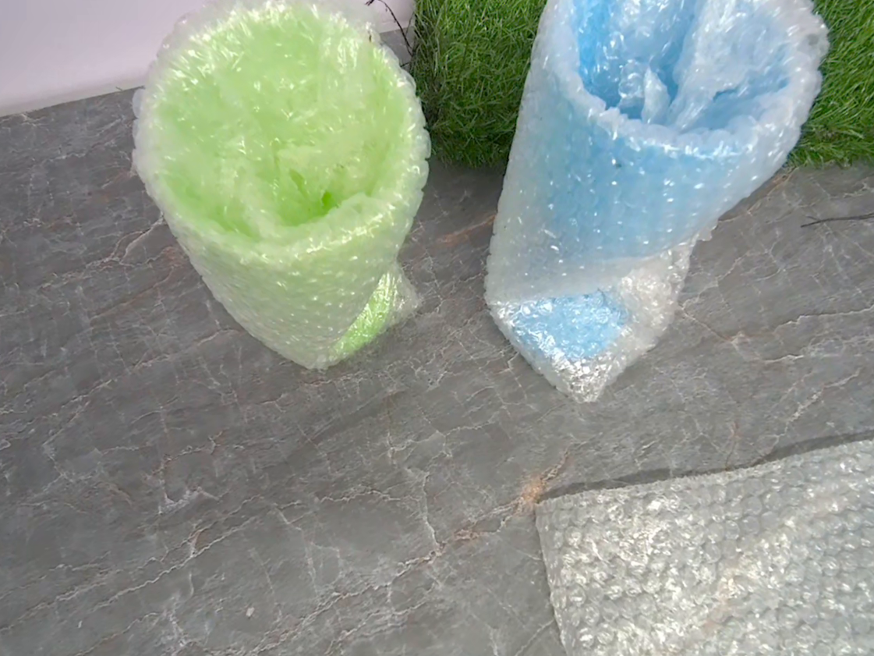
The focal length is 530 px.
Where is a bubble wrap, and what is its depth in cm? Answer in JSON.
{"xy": [282, 145], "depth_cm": 19.8}
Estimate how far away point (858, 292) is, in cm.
33.4
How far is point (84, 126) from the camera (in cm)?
40.5
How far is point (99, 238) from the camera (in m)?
0.371
